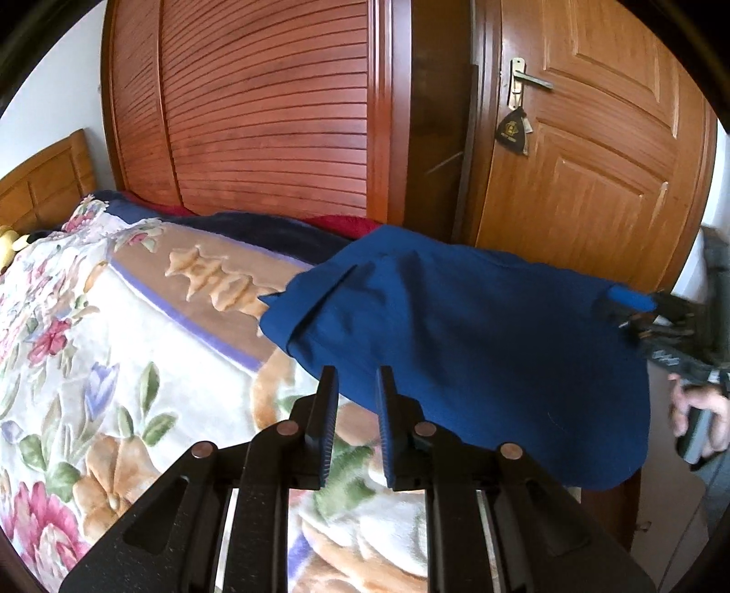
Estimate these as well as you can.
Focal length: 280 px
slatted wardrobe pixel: (273,114)
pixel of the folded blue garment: (456,346)
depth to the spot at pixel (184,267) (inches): 14
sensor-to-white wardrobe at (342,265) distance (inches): not in view
